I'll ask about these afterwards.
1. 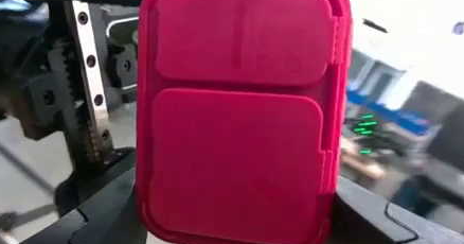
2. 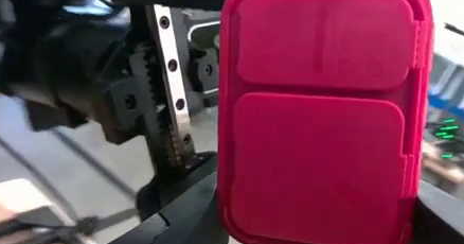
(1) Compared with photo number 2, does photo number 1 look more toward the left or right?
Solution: right
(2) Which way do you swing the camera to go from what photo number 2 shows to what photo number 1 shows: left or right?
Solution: right
